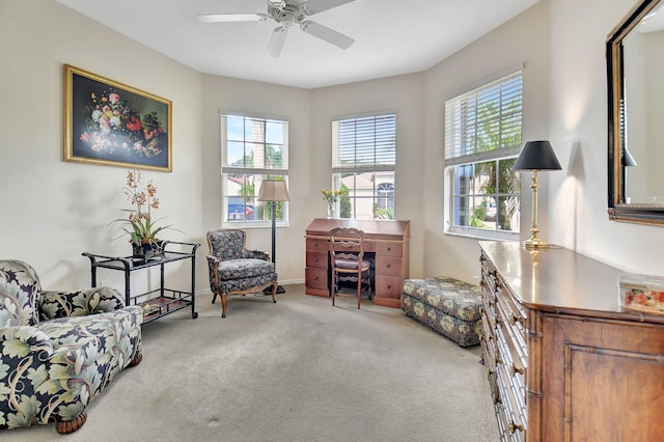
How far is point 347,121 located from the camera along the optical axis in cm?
468

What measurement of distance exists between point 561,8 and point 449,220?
2.16 m

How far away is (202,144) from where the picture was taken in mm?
4316

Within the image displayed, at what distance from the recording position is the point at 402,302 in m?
3.62

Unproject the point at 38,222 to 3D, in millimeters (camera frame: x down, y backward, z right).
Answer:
(12, -2623, -2347)

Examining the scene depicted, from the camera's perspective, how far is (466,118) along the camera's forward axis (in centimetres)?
358

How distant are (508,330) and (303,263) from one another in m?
3.69

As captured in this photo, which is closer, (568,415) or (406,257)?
(568,415)

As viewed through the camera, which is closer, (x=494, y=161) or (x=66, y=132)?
(x=66, y=132)

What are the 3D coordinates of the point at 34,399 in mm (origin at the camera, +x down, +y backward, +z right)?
(947, -1733, -1573)

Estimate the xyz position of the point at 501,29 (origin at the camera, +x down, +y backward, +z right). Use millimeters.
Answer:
(-1792, -3066, 1588)

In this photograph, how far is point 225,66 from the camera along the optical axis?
4.04m

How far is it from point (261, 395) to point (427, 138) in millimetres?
3372

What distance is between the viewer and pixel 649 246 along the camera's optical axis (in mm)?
1428

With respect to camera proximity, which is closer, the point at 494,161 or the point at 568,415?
the point at 568,415

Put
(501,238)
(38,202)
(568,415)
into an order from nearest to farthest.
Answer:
1. (568,415)
2. (38,202)
3. (501,238)

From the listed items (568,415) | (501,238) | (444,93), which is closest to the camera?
(568,415)

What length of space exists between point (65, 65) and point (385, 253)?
3.56m

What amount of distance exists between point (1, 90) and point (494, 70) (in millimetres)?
4091

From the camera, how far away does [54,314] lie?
2.34 metres

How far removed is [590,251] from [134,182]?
13.0 ft

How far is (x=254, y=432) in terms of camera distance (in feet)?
5.78

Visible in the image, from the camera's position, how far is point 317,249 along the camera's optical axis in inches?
169
